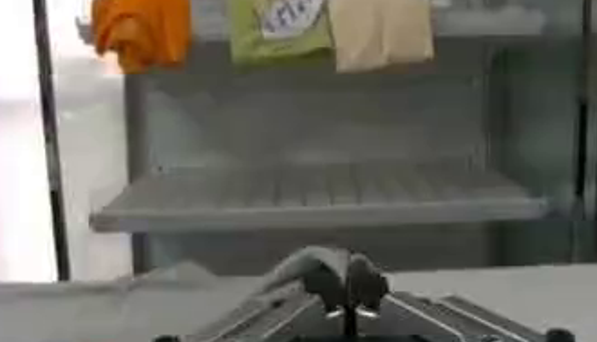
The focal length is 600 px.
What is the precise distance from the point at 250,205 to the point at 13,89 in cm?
97.9

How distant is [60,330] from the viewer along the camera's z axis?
53.7cm

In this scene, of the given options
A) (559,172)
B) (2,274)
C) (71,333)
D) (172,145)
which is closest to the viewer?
(71,333)

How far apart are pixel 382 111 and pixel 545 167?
0.45 meters

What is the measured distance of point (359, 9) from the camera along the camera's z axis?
111.8cm

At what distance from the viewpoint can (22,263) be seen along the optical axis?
1875 millimetres

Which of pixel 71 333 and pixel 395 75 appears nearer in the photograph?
pixel 71 333

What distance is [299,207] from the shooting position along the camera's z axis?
1.19 meters

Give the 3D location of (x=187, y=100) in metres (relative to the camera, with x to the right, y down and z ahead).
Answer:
(-0.280, -0.179, 1.531)

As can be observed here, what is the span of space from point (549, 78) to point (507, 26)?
0.465 ft

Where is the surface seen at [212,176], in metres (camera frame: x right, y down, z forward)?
(-0.208, 0.012, 1.477)

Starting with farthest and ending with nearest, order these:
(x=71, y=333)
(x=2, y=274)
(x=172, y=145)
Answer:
(x=2, y=274)
(x=172, y=145)
(x=71, y=333)

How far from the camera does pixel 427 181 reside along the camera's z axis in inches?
52.63

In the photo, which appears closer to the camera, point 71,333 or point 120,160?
point 71,333

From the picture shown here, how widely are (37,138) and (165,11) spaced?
874mm

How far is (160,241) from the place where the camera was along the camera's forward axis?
61.81 inches

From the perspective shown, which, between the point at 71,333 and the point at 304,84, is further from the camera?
the point at 304,84

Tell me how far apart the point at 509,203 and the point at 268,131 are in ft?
2.08

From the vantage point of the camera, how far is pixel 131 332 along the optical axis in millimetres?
531

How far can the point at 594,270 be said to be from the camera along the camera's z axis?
2.055 ft

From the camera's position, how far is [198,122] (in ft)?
5.06

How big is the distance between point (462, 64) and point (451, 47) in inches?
1.96

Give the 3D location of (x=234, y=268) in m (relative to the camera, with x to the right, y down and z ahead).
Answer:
(-0.165, 0.253, 1.577)
